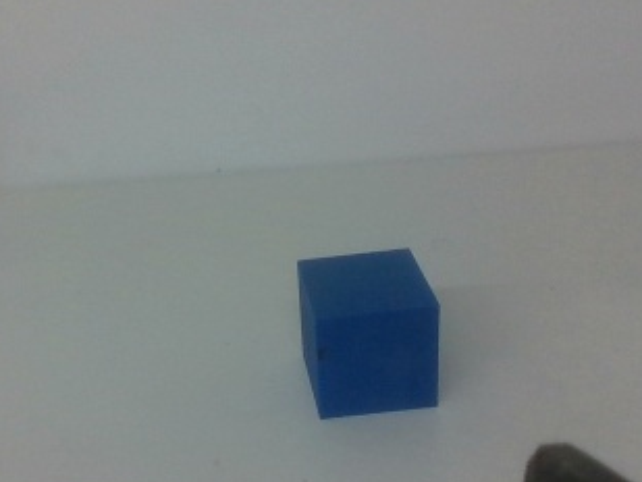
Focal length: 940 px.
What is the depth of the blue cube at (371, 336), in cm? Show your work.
Real span: about 6.9 cm
Endpoints: (363, 254), (379, 413)
Apparent span = sqrt((379 - 363)^2 + (413 - 254)^2) = 160 px
Distance = focal length * real span / apparent span = 940 * 6.9 / 160 = 40.5 cm
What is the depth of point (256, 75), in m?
0.612
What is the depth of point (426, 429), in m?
0.388
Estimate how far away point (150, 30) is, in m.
0.601
